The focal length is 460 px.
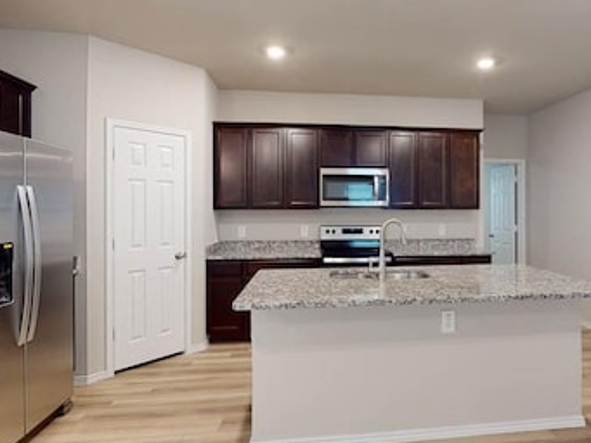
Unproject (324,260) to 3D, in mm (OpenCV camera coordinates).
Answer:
(339, 398, 4737)

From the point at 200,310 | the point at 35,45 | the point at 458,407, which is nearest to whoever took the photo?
the point at 458,407

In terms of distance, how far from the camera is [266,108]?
17.2ft

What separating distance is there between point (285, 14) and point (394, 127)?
7.71 ft

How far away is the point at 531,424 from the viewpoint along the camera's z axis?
8.51 feet

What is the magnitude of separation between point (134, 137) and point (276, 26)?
158 cm

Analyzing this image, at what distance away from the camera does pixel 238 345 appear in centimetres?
466

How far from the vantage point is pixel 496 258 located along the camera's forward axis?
6.43 m

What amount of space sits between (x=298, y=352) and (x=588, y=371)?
8.49 feet

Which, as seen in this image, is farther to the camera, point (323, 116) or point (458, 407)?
point (323, 116)

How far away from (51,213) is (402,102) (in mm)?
3793

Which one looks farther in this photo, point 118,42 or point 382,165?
point 382,165

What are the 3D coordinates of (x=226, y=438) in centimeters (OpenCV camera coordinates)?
(-38, 127, 282)

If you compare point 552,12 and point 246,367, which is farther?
point 246,367

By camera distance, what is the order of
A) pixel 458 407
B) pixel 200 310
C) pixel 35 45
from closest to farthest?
pixel 458 407 → pixel 35 45 → pixel 200 310

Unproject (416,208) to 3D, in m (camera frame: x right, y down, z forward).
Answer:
(1.43, -0.15, 5.12)

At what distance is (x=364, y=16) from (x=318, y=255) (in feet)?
8.17

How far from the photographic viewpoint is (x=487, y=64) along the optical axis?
3913 mm

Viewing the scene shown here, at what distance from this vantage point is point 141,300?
4.15m

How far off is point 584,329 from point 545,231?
1.45m

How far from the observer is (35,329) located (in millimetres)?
2910

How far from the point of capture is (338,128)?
506cm

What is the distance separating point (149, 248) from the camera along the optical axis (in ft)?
13.8
